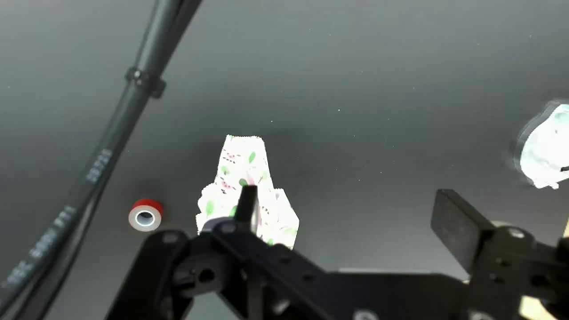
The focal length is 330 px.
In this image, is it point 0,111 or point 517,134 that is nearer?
point 0,111

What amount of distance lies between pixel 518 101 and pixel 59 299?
959 mm

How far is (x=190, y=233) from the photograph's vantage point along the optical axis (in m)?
0.606

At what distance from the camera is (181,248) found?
4.11 inches

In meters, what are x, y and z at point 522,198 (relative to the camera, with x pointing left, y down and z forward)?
(-0.549, 0.086, 0.758)

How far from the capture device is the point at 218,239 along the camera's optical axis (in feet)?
0.363

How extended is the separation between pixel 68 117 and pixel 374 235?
0.602 m

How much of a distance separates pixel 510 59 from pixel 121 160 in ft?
2.359

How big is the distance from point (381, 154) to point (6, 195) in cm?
63.8

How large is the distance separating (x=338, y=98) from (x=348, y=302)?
521mm

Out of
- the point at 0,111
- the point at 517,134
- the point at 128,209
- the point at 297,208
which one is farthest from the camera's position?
the point at 517,134

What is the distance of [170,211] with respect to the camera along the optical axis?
581mm

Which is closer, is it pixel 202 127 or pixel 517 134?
pixel 202 127

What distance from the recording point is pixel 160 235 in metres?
0.108

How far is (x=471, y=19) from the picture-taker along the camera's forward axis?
0.565 metres

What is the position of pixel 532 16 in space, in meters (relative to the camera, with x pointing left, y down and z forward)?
(-0.444, -0.262, 0.587)

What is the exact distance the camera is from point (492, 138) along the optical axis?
0.673m

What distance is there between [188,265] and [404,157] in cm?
59.9

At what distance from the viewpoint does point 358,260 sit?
2.371ft

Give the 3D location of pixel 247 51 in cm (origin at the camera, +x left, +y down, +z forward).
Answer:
(6.0, -17.2, 50.8)

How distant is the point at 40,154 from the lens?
0.500 m

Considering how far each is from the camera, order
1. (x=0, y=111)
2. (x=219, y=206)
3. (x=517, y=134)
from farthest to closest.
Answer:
(x=517, y=134)
(x=0, y=111)
(x=219, y=206)

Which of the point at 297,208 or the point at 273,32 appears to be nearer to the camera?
the point at 273,32
